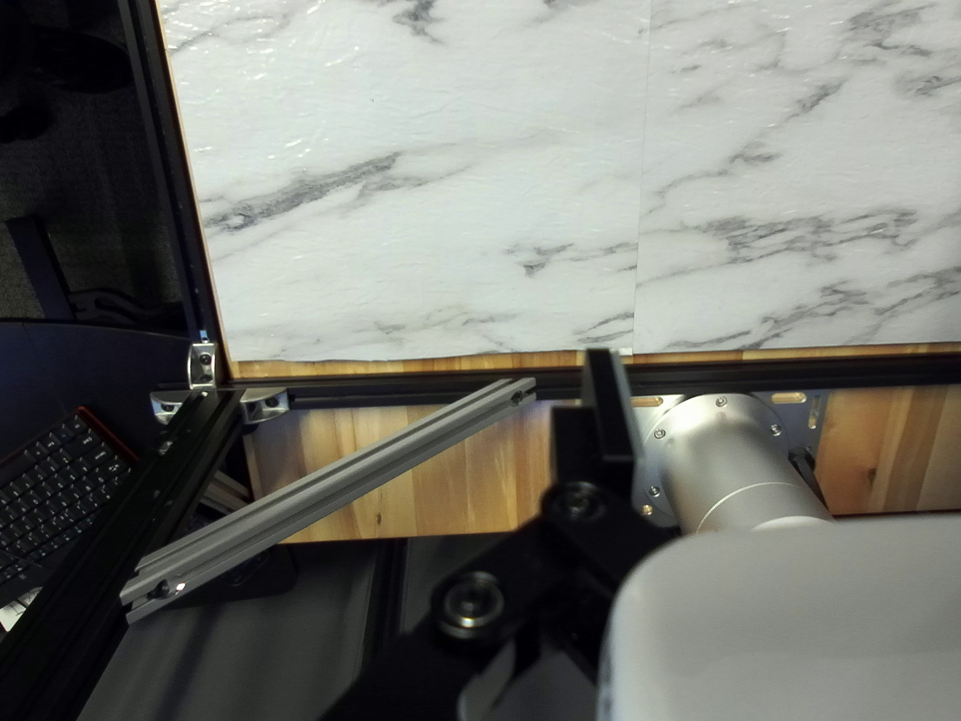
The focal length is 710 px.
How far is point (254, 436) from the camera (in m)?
0.56
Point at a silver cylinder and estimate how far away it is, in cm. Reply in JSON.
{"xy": [735, 487], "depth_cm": 46.4}
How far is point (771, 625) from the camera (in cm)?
6.7
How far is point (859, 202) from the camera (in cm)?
51.4
